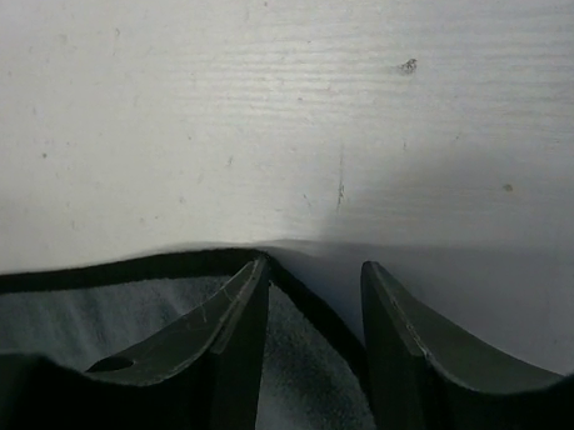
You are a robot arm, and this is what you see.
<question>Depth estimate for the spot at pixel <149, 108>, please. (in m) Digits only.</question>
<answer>0.187</answer>
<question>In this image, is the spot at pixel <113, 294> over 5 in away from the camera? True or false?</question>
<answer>true</answer>
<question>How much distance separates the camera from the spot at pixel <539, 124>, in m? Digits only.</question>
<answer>0.114</answer>
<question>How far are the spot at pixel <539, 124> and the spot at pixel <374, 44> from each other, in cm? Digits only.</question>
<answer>4.8</answer>
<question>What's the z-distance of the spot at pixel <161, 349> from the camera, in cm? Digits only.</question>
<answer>8.2</answer>
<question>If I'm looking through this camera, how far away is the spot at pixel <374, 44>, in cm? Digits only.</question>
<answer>13.2</answer>
